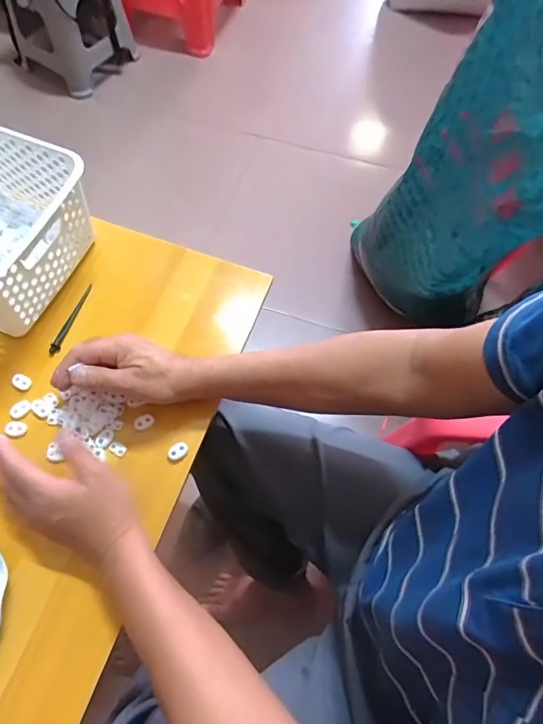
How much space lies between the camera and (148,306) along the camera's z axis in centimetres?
57.8

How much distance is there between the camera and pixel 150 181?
160.4 centimetres

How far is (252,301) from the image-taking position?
23.21 inches

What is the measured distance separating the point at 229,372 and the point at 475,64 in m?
0.672

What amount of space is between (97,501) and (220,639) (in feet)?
0.507

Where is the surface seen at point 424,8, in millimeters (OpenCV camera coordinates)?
(526, -1242, 1668)

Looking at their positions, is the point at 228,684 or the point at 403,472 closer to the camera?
the point at 228,684

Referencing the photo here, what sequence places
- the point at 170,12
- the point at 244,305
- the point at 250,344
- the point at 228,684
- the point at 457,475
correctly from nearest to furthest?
the point at 228,684 < the point at 457,475 < the point at 244,305 < the point at 250,344 < the point at 170,12

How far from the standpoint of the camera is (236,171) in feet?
4.956

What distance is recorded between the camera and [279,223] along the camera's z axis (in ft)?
5.307

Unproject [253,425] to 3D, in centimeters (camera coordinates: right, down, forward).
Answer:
(-2.6, 8.2, 54.1)

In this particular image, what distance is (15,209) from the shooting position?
55.0cm

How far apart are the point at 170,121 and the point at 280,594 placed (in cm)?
141.8

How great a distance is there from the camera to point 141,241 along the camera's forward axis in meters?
0.558

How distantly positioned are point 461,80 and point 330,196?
0.727 metres

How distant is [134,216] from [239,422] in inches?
56.31

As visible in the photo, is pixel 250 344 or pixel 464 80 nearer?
pixel 464 80

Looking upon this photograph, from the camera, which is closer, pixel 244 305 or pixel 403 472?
pixel 403 472

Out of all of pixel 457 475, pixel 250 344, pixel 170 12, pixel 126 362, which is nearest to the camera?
pixel 457 475

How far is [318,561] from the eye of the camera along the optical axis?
0.538 metres

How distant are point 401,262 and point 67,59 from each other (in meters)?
1.239

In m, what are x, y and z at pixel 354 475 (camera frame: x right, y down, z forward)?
(0.099, 0.141, 0.535)

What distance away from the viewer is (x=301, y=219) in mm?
1578
